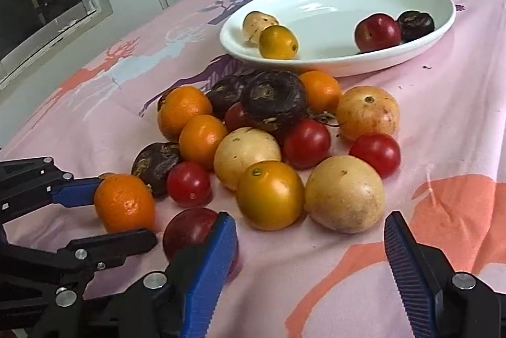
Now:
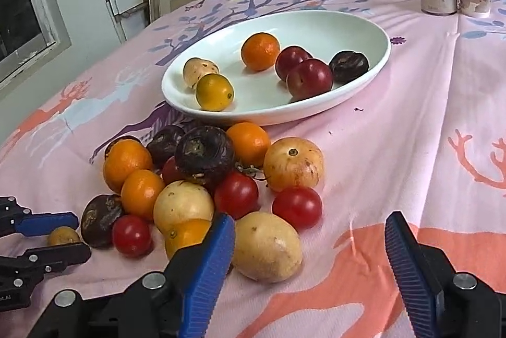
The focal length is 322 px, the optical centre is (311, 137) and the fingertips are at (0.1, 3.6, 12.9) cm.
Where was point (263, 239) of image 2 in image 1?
[353, 184]
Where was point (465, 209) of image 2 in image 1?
out of view
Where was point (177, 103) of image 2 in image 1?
[239, 53]
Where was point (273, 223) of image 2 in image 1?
[360, 168]
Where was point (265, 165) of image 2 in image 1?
[339, 113]
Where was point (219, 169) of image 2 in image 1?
[293, 112]
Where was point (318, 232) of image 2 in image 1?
[395, 182]
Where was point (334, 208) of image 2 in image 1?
[409, 160]
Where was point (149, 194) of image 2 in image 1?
[212, 139]
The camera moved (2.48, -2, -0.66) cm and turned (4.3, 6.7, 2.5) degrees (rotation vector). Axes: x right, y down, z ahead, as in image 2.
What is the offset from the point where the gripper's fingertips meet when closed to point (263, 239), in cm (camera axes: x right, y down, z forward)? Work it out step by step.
Same point in image 1: (353, 184)
Lens distortion: small
Corrected for the turn = (353, 184) rotated by (-4.3, -6.7, -2.5) degrees = (318, 207)
Disparity in x = 318 − 263 = 55 px
Pixels from centre = 318 − 311 = 7 px
Depth = (focal length × move right − pixels from centre × move ahead) / disparity = (322 × 2.48 − 7 × (-0.66)) / 55 = (798.56 − (-4.62)) / 55 = 803.18 / 55 = 14.6 cm
Right of the camera ≈ -2.3 cm
Down from the camera ≈ 4.8 cm
From the fingertips = (right, down, depth) − fingertips = (-2.3, 4.8, 14.6) − (0.1, 3.6, 12.9) = (-2.4, 1.2, 1.7) cm
If I closed now, would that point be between the fingertips? maybe
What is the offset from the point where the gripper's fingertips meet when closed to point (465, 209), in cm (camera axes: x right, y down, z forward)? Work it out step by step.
Same point in image 1: out of view, so can't triangulate
Depth by eye ≈ 18.6 cm
Right of the camera ≈ 9.9 cm
Down from the camera ≈ 4.7 cm
From the fingertips = (right, down, depth) − fingertips = (9.9, 4.7, 18.6) − (0.1, 3.6, 12.9) = (9.8, 1.1, 5.7) cm
If I closed now, would that point be between the fingertips? no
